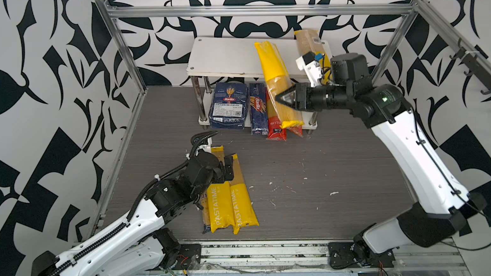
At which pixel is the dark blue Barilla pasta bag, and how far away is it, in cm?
(228, 100), 99.6 cm
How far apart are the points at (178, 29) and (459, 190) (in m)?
1.032
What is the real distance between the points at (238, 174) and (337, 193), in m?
0.371
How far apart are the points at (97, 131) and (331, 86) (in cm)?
86.0
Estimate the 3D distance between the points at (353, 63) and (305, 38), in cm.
43.4
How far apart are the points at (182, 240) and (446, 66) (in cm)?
104.9
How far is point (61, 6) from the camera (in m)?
0.735
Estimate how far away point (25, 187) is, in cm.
60.7
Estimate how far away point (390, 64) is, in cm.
112.2
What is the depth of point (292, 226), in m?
0.811
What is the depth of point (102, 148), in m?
0.948
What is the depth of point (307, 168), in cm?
93.8
